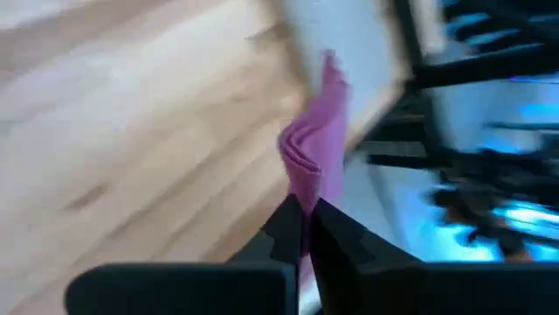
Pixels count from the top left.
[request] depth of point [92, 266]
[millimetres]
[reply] 273 mm.
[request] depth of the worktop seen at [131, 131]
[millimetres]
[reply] 288 mm.
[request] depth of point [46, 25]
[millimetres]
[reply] 243 mm.
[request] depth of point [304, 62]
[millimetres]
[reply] 403 mm.
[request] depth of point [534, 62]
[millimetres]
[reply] 447 mm.
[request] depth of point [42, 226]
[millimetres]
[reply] 255 mm.
